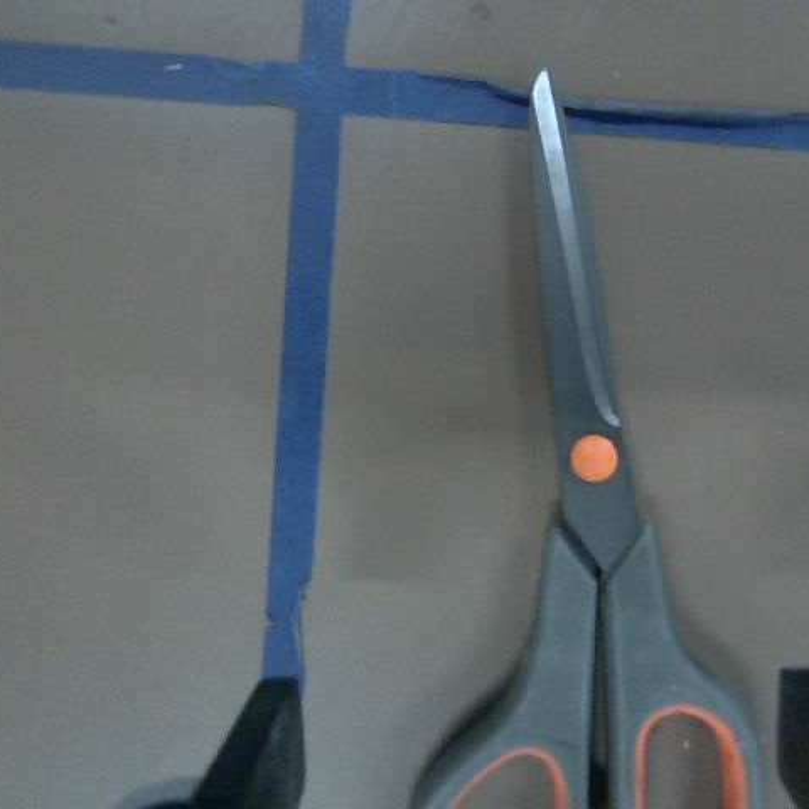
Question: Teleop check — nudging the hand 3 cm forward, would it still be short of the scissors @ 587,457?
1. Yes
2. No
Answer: 2

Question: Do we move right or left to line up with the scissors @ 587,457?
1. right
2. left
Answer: 1

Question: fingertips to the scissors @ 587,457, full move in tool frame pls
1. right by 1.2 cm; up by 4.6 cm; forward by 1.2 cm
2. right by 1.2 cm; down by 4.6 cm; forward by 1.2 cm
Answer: 1

